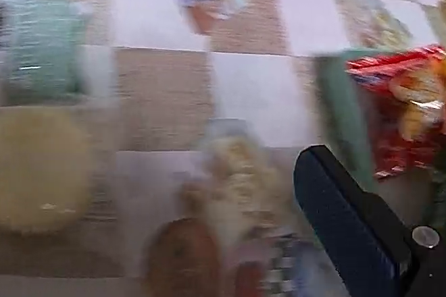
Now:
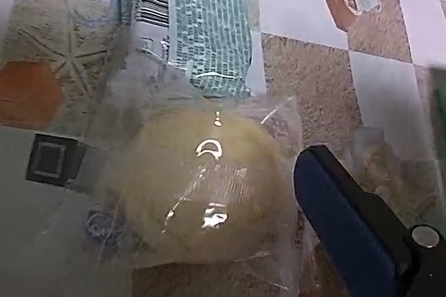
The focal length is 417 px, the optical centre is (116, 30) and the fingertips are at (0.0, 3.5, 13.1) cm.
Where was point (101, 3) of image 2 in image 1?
out of view
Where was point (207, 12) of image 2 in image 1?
[40, 35]
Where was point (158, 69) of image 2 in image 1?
out of view
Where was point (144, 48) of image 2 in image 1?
out of view
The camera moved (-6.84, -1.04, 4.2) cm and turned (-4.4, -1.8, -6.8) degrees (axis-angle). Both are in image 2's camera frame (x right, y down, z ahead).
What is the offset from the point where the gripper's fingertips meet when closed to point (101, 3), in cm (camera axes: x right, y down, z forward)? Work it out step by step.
Same point in image 1: out of view, so can't triangulate
Depth ≈ 19.1 cm
Right of the camera = (x − centre x) × depth / focal length = (101 − 116) × 19.1 / 417 = -0.7 cm
Down from the camera = (y − centre y) × depth / focal length = (3 − 30) × 19.1 / 417 = -1.2 cm
Offset = (right, down, depth) − fingertips = (-0.7, -1.2, 19.1) − (0.0, 3.5, 13.1) = (-0.7, -4.7, 6.0) cm
Between the fingers? no
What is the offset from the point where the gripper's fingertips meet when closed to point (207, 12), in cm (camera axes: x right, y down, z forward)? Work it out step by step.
Same point in image 1: (40, 35)
Lens distortion: small
With the camera's turn undone = (40, 35) rotated by (4.4, 1.8, 6.8) degrees = (55, -5)
Shift in x = 55 − 207 = -152 px
Pixels from centre = 55 − 116 = -61 px
Depth = (focal length × move right − pixels from centre × move ahead) / shift = (417 × (-6.84) − (-61) × 4.2) / (-152) = (-2852.28 − (-256.2)) / (-152) = -2596.08 / (-152) = 17.1 cm
Right of the camera = (x − centre x) × depth / focal length = (207 − 116) × 17.1 / 417 = 3.7 cm
Down from the camera = (y − centre y) × depth / focal length = (12 − 30) × 17.1 / 417 = -0.7 cm
Offset = (right, down, depth) − fingertips = (3.7, -0.7, 17.1) − (0.0, 3.5, 13.1) = (3.7, -4.2, 4.0) cm
Between the fingers? no
